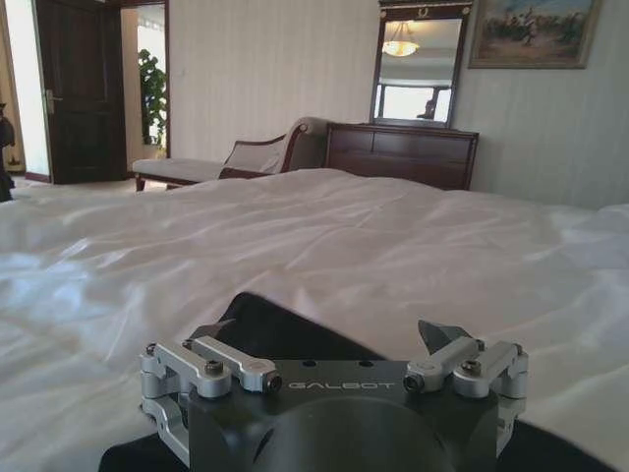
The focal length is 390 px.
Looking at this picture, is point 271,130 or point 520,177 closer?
point 520,177

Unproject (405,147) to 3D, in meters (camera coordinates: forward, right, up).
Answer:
(2.915, 0.722, 0.698)

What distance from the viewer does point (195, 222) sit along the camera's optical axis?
2.196 feet

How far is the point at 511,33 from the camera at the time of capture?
287.9cm

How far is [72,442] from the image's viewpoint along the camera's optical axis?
0.217 m

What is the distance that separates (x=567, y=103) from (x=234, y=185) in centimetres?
294.5

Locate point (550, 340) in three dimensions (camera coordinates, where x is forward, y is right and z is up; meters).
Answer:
(0.377, 0.238, -0.100)

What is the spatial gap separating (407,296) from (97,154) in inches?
196.78

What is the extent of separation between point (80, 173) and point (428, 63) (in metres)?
3.888

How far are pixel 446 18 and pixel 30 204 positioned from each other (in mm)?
3289

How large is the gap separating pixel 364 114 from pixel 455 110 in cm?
77.9

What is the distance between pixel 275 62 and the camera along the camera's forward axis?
12.140 ft

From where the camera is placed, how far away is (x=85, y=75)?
4240mm

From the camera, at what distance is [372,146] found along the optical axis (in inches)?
118.75

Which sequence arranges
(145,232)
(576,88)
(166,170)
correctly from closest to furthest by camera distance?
(145,232)
(576,88)
(166,170)

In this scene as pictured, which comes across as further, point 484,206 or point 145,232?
point 484,206

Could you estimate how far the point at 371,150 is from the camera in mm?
3028

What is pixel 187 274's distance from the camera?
419mm

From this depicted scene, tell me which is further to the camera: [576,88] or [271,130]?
[271,130]

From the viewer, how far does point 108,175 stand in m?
4.719

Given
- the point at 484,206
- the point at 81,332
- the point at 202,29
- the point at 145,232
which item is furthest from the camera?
the point at 202,29

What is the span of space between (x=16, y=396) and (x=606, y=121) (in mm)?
3569

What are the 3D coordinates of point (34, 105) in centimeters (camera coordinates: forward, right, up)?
(394.1, -285.3, 139.3)
